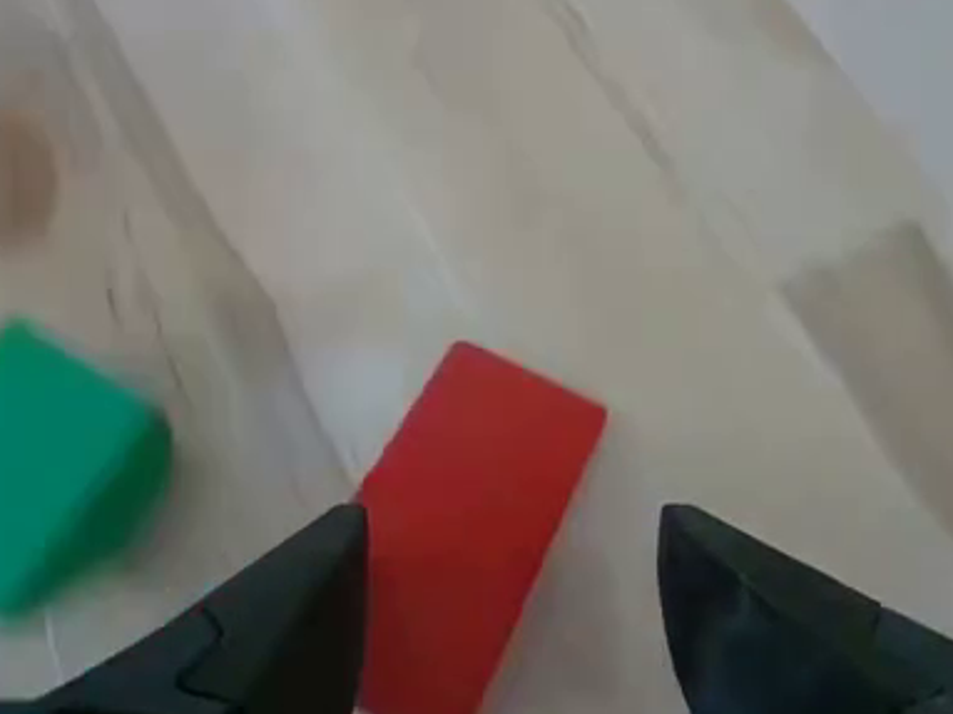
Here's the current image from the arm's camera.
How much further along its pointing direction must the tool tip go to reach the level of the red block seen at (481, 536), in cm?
1.7 cm
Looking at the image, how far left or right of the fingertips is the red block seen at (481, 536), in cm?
0.5 cm to the left
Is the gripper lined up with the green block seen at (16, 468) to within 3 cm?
No
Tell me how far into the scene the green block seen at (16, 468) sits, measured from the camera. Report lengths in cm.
11.6 cm
